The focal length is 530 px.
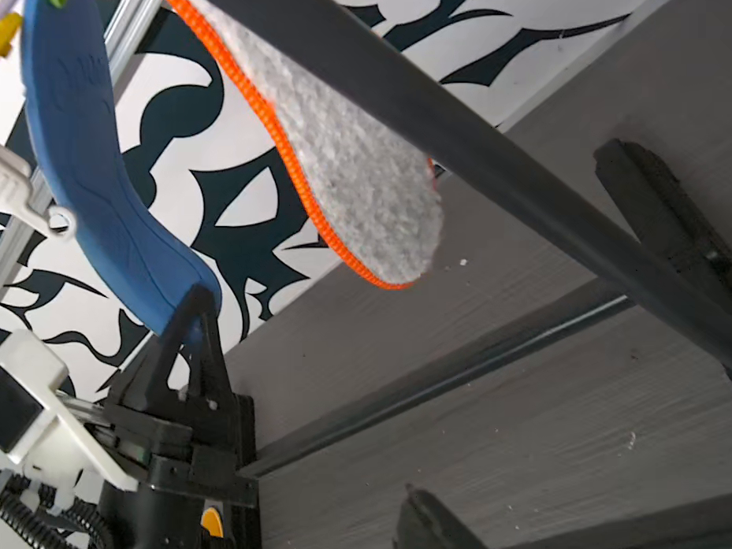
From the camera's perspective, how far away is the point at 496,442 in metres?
0.544

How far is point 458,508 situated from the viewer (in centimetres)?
54.8

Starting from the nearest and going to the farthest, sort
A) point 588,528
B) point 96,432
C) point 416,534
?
point 416,534 → point 96,432 → point 588,528

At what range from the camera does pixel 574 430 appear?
50.6 centimetres

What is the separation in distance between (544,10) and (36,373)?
561mm

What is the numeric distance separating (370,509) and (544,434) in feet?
0.646

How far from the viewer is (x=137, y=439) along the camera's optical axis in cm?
25.6

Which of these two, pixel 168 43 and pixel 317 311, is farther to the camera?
pixel 317 311

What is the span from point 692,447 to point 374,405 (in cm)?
27.4

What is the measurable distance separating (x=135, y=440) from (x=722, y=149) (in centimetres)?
47.3

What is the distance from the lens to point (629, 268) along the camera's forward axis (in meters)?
0.290

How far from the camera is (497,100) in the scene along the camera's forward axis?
2.126ft

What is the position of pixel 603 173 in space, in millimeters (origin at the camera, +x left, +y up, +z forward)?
(-183, 81, 510)

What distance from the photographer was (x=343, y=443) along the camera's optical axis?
26.08 inches

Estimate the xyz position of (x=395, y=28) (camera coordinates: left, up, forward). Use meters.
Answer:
(-0.027, 0.234, 0.554)

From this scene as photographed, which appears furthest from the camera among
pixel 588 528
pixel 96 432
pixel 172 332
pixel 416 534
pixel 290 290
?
pixel 290 290

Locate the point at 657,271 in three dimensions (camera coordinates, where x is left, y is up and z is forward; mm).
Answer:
(-128, 4, 303)

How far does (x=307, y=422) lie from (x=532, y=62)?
468 mm

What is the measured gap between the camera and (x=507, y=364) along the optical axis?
540 mm

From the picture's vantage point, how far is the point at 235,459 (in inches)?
11.30

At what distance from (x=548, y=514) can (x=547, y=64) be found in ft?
1.332

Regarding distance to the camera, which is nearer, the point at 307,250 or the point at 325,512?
the point at 325,512

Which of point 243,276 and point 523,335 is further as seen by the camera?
point 243,276
